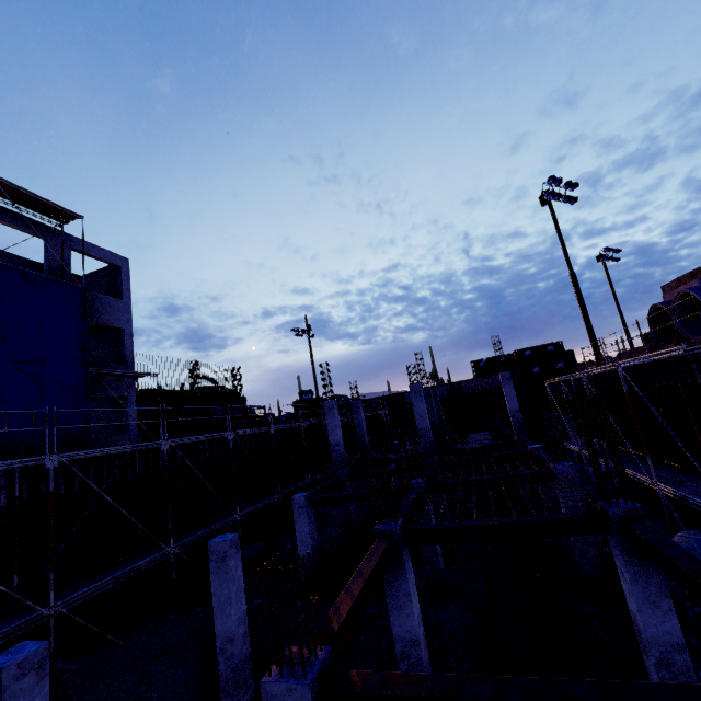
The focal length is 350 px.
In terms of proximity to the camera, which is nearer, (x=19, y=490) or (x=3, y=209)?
(x=19, y=490)

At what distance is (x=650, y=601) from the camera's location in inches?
266

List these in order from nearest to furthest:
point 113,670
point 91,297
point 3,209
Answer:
point 113,670 → point 3,209 → point 91,297

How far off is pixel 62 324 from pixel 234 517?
1187cm

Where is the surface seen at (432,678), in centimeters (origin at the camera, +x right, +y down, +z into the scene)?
(86, 347, 370)

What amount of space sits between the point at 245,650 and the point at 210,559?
259cm

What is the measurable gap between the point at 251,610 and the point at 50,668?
235 inches

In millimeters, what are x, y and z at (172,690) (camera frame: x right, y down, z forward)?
(-4991, 9536, 9828)

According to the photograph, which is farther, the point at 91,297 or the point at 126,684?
the point at 91,297

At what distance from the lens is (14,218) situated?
1659cm

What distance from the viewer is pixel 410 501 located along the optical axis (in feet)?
36.7

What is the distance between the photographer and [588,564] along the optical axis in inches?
440

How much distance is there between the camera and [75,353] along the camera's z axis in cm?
1609

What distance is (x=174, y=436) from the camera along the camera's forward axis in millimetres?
22547

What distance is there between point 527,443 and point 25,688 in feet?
65.9

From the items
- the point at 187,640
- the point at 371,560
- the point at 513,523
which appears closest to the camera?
the point at 371,560

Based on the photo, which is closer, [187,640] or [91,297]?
[187,640]

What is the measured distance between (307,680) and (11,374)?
53.6 feet

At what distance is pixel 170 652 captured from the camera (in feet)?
36.0

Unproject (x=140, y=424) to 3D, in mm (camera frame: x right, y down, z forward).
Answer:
(-12240, 4314, 20453)

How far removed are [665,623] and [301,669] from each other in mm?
7226

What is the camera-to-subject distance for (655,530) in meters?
6.17

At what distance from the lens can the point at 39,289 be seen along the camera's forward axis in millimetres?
15289
